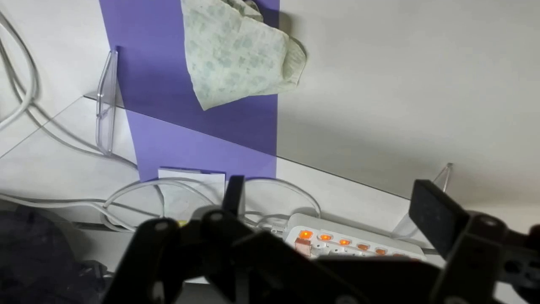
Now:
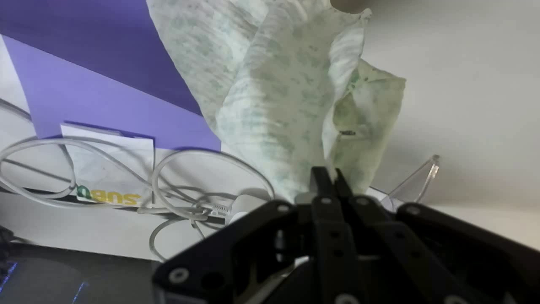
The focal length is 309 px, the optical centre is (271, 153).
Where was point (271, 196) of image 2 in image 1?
[319, 212]
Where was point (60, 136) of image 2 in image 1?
[157, 178]
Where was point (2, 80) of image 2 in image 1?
[120, 141]
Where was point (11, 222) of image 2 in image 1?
[107, 258]
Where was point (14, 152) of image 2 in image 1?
[122, 195]
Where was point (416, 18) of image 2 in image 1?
[412, 63]
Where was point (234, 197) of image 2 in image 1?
[288, 217]
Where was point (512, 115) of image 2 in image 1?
[504, 123]
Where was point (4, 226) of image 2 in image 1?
[101, 261]
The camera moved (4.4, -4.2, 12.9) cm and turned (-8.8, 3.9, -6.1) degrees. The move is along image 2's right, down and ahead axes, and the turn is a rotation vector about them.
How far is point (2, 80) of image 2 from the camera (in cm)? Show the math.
Match in image 1: (120, 141)
Lens distortion: small
Without the rotation = (120, 141) rotated by (8.8, -3.9, 6.1) degrees = (94, 73)
Disparity in x = 94 - 2 = 92 px
Pixels from centre = 94 - 271 = -177 px
Depth = (focal length * move right - pixels from centre * move ahead) / disparity = (309 * 4.4 - (-177) * 12.9) / 92 = (1359.6 - (-2283.3)) / 92 = 3642.9 / 92 = 39.6 cm
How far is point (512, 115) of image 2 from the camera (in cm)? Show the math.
Match in image 1: (504, 123)
Lens distortion: small
Without the rotation = (504, 123) rotated by (8.8, -3.9, 6.1) degrees = (481, 100)
Disparity in x = 481 - 512 = -31 px
Pixels from centre = 481 - 271 = 210 px
Depth = (focal length * move right - pixels from centre * move ahead) / disparity = (309 * 4.4 - 210 * 12.9) / (-31) = (1359.6 - 2709) / (-31) = -1349.4 / (-31) = 43.5 cm
